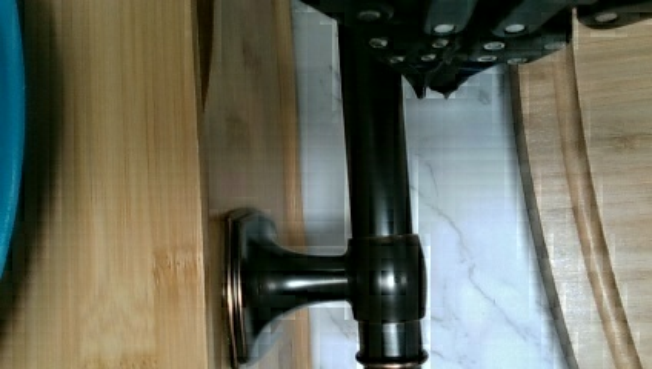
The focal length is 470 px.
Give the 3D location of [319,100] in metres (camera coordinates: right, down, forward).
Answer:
(-0.007, -0.039, 0.234)

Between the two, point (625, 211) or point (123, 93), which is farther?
point (625, 211)

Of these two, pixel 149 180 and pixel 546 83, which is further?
pixel 546 83

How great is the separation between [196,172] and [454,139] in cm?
13.5

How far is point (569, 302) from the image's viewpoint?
0.209 meters

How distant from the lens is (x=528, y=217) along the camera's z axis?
214mm

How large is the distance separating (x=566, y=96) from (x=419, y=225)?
0.087 metres

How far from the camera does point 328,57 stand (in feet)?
0.768

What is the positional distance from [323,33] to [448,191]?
98 mm

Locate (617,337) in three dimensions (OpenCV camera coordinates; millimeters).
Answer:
(122, 68, 204)

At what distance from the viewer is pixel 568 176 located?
0.210 meters

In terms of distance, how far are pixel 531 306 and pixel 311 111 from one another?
0.136m

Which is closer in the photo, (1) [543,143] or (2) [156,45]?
(2) [156,45]

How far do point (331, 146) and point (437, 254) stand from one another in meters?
0.072

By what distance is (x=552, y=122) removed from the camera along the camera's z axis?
0.212 m

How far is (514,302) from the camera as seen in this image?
0.214 metres

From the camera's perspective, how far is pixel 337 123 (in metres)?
0.231

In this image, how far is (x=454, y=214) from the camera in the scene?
221 millimetres

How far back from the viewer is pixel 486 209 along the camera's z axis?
218mm

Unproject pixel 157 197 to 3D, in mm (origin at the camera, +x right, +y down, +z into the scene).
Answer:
(-46, 5, 124)

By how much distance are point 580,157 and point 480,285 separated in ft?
0.235
